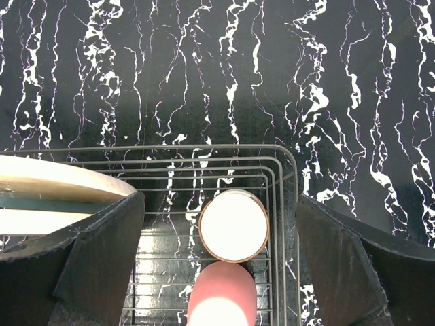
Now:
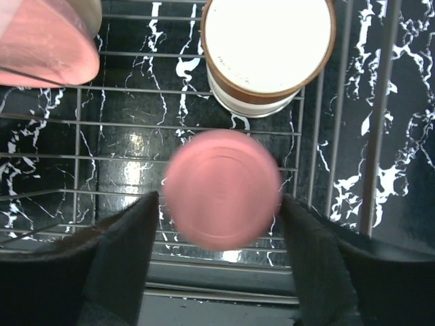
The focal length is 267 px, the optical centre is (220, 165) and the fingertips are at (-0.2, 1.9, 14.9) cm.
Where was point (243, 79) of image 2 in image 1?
[223, 255]
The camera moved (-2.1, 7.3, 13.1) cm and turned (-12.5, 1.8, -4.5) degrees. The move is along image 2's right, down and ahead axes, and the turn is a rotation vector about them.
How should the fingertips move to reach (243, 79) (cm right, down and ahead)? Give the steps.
Same point in image 1: (223, 255)
Lens distortion: small
Without the rotation = (223, 255) rotated by (12.5, -1.8, 4.5) degrees = (210, 193)
Parallax in y = 193 - 79 = 114 px
Pixels from centre = 193 - 165 = 28 px
Depth = (focal length * move down - pixels from centre * move ahead) / parallax = (267 * 7.3 - 28 * 13.1) / 114 = (1949.1 - 366.8) / 114 = 1582.3 / 114 = 13.9 cm
Right of the camera = (x - centre x) * depth / focal length = (243 - 220) * 13.9 / 267 = 1.2 cm
Down from the camera = (y - centre y) * depth / focal length = (79 - 165) * 13.9 / 267 = -4.5 cm
Offset = (right, down, depth) - fingertips = (1.2, -4.5, 13.9) - (-0.2, 1.9, 14.9) = (1.4, -6.4, -1.0) cm
Between the fingers? no
